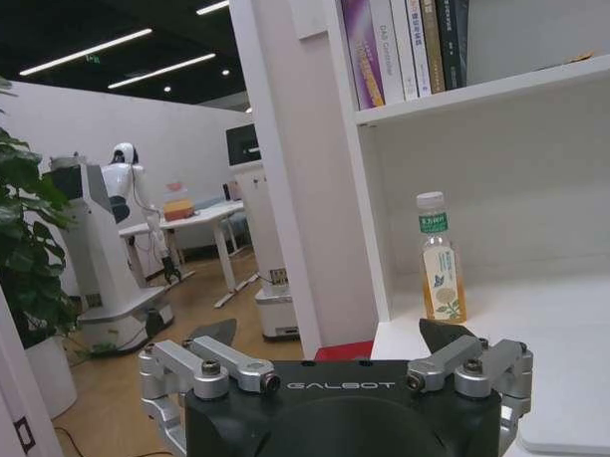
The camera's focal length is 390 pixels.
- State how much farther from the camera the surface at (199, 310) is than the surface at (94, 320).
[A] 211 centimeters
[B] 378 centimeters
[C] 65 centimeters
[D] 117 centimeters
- C
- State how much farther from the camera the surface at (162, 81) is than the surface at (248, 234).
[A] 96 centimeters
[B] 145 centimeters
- A
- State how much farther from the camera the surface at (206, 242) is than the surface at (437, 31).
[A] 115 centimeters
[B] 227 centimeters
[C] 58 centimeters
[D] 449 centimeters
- D
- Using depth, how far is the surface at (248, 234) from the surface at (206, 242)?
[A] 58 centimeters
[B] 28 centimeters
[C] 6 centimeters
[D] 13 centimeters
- A
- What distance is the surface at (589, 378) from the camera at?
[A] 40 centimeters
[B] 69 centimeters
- A
